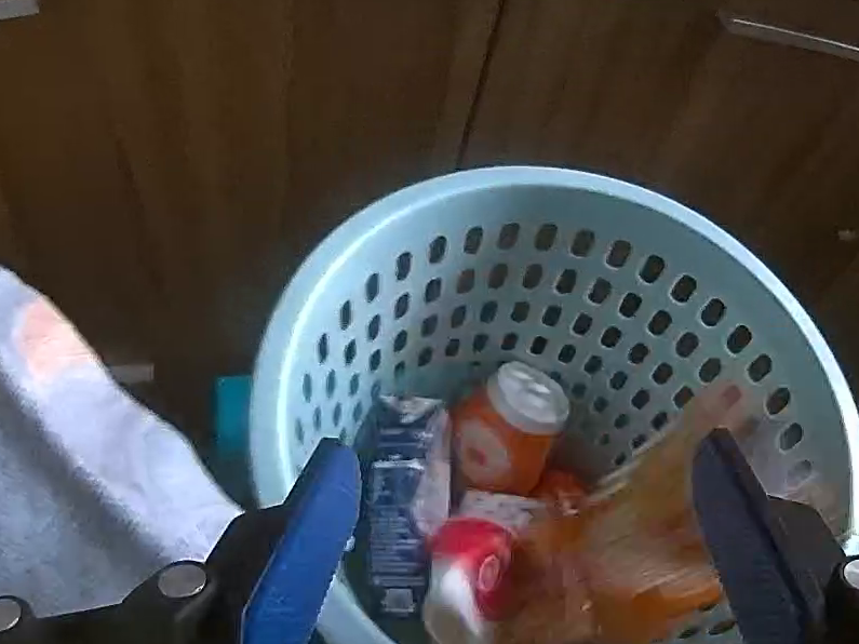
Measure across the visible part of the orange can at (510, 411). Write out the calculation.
Real size ≈ 9.0 cm
Edge pixels: (476, 489), (530, 367)
Size in the image = √((530 − 476)² + (489 − 367)²) = 133 px
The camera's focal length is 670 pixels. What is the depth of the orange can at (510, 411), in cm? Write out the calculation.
Distance = focal length × real size / size in the image = 670 × 9.0 / 133 = 45.3 cm
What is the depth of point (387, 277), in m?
0.32
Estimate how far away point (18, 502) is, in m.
0.13
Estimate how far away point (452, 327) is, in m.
0.40
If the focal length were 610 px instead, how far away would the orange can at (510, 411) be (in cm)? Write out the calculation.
Distance = focal length × real size / size in the image = 610 × 9.0 / 133 = 41.3 cm
